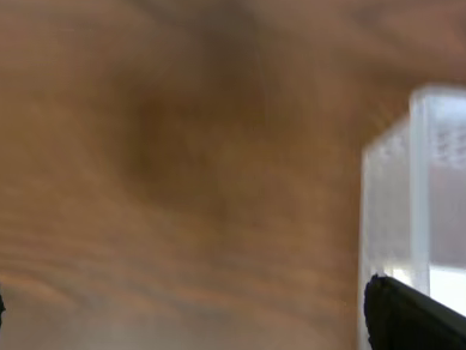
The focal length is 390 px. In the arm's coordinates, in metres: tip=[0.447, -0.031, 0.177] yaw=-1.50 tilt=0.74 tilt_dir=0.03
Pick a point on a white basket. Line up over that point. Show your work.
White basket: at (459, 233)
Where the gripper would land: (167, 281)
Offset right in the image ≈ 0.213 m
Offset up in the image ≈ 0.035 m
Image right, in the arm's axes = (cos(yaw), sin(yaw)) = (cos(-1.50), sin(-1.50)) = (0.071, -0.997)
Image up, in the arm's axes = (-sin(yaw), cos(yaw)) = (0.997, 0.071)
Move = offset right * image right + offset up * image up = 0.213 * (0.071, -0.997) + 0.035 * (0.997, 0.071) = (0.050, -0.210) m
New position = tip + move = (0.447, -0.031) + (0.050, -0.210) = (0.497, -0.241) m
Distance to move = sqrt(0.050^2 + (-0.210)^2) = 0.216 m
Lined up before the move (within 0.02 m)? 0.216 >= 0.02, so no
